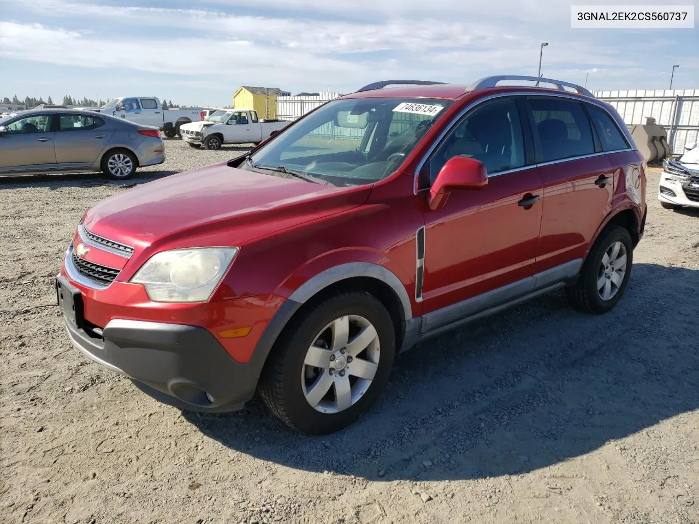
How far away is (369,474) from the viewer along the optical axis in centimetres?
267

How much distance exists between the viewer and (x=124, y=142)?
11.5m

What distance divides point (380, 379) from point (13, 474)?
6.12 feet

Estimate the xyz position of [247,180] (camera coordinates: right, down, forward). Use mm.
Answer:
(-633, -501, 3373)

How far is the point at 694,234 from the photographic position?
25.3 ft

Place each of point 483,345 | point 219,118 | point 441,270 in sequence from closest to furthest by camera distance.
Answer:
point 441,270, point 483,345, point 219,118

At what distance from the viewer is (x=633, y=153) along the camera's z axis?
4.75 meters

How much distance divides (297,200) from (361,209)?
337mm

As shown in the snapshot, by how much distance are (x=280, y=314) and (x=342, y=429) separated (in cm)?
88

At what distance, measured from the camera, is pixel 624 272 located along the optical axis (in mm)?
4816

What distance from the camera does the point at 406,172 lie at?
3102mm

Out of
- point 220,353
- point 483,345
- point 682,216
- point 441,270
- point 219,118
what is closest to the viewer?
point 220,353

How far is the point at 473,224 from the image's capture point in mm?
3338

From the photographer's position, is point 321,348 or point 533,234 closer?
point 321,348

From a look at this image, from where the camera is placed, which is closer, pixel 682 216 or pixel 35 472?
pixel 35 472

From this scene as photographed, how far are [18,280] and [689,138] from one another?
19.2m

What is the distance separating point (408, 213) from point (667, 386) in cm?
212

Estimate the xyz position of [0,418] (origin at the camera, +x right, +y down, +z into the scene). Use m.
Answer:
(-1.93, 0.87, 3.01)

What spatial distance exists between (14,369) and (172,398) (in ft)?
5.20

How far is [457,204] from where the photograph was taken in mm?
3244

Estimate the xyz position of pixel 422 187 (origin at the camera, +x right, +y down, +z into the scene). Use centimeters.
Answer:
(42, -43, 312)

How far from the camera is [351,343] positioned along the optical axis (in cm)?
287

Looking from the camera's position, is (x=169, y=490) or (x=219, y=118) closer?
(x=169, y=490)
